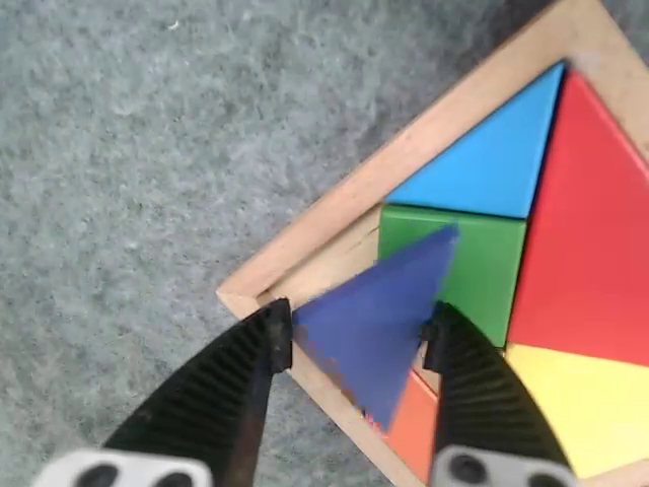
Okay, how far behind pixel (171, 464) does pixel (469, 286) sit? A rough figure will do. 2 in.
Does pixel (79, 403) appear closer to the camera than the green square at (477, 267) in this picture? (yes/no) No.
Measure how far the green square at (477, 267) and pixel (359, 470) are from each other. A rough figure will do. 4 in.
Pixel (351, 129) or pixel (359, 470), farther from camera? Pixel (359, 470).
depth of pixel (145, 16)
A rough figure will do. 5 in.
